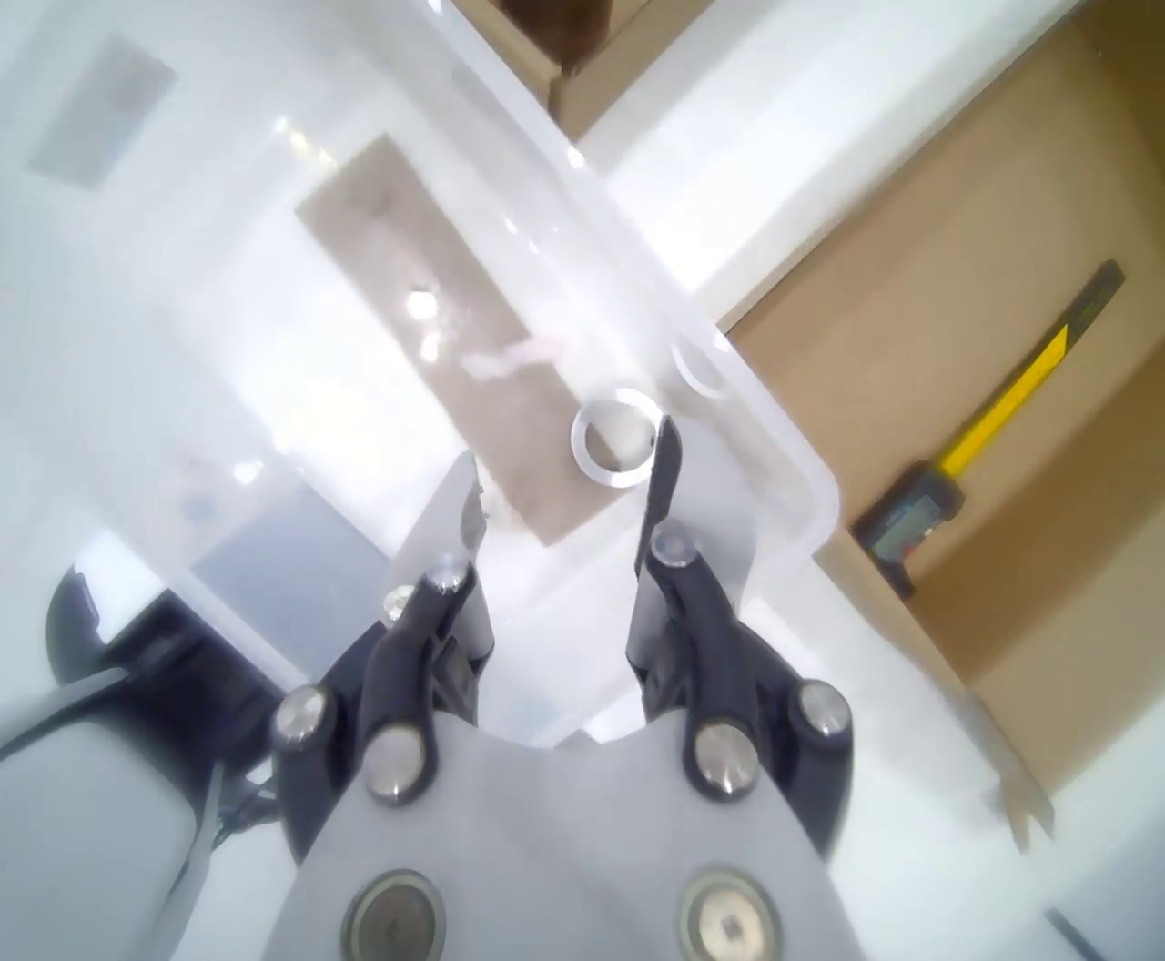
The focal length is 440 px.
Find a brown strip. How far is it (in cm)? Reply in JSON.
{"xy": [435, 271], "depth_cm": 21.8}
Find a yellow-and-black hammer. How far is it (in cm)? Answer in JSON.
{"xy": [1003, 409], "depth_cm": 22.9}
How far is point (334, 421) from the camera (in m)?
0.23
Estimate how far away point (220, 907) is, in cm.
97.0
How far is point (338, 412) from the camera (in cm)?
23.2
